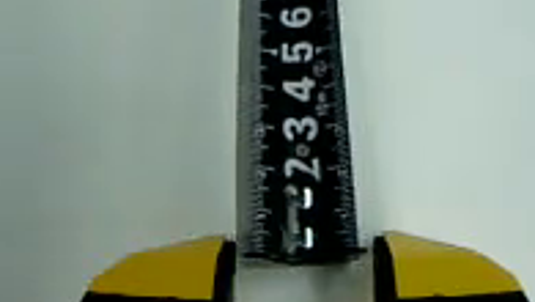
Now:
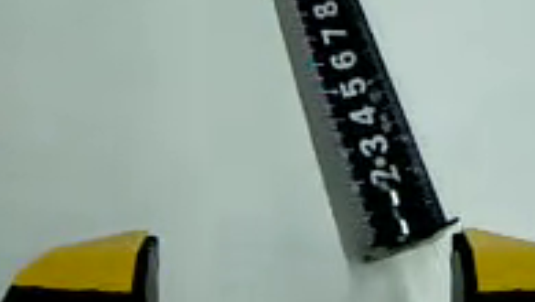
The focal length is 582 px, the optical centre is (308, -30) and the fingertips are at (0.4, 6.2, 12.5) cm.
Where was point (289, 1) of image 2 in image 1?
out of view
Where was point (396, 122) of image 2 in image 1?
[334, 106]
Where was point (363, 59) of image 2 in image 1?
[318, 20]
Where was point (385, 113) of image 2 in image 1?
[325, 93]
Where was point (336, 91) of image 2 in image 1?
[275, 53]
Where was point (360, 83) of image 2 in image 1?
[307, 49]
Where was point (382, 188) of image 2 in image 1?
[294, 183]
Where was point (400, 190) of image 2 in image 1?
[316, 190]
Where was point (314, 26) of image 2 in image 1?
out of view
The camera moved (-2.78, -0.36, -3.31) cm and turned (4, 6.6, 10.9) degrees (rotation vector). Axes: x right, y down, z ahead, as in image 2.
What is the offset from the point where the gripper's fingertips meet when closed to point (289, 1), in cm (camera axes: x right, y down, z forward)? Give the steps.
Match in image 1: out of view, so can't triangulate
Estimated depth ≈ 20.0 cm
Right of the camera = (x - centre x) * depth / focal length = (289 - 308) * 20.0 / 582 = -0.7 cm
Down from the camera = (y - centre y) * depth / focal length = (1 - (-30)) * 20.0 / 582 = 1.1 cm
From the fingertips = (right, down, depth) - fingertips = (-0.7, 1.1, 20.0) - (0.4, 6.2, 12.5) = (-1.1, -5.1, 7.5) cm
Between the fingers? no
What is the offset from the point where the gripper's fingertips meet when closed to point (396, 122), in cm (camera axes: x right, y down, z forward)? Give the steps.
Match in image 1: (334, 106)
Lens distortion: small
With the camera's turn undone = (334, 106) rotated by (-4, -6.6, -10.9) degrees = (297, 148)
Shift in x = 297 - 396 = -99 px
Pixels from centre = 297 - 308 = -11 px
Depth = (focal length * move right - pixels from centre * move ahead) / shift = (582 * (-2.78) - (-11) * (-3.31)) / (-99) = (-1617.96 - 36.41) / (-99) = -1654.37 / (-99) = 16.7 cm
Right of the camera = (x - centre x) * depth / focal length = (396 - 308) * 16.7 / 582 = 2.5 cm
Down from the camera = (y - centre y) * depth / focal length = (122 - (-30)) * 16.7 / 582 = 4.4 cm
From the fingertips = (right, down, depth) - fingertips = (2.5, 4.4, 16.7) - (0.4, 6.2, 12.5) = (2.1, -1.8, 4.2) cm
Between the fingers? no
